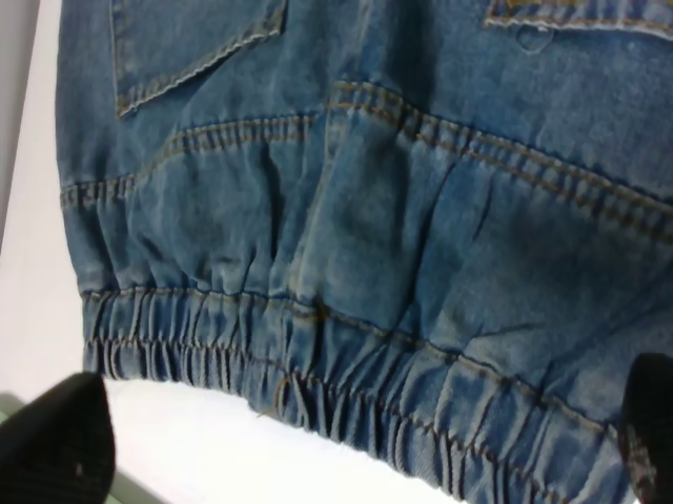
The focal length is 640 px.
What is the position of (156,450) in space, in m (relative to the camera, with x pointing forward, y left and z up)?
(0.377, 0.108, -0.116)

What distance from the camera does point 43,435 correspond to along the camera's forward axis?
102 mm

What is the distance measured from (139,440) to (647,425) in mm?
337

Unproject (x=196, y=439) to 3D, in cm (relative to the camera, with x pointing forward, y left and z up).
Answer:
(35.5, 8.0, -10.3)

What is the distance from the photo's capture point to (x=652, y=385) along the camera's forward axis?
0.111 meters

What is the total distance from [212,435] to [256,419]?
0.035m

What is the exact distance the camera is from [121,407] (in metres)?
0.407

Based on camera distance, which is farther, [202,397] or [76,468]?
[202,397]

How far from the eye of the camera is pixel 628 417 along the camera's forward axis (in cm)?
12.1

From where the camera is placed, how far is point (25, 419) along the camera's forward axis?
4.19 inches

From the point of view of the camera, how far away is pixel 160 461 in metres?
0.373

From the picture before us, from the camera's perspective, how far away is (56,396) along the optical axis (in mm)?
115

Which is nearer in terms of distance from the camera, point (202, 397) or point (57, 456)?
point (57, 456)

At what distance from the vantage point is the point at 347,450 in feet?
0.933

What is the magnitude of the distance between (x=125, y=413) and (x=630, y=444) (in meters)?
0.345

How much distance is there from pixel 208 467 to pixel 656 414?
0.281 m
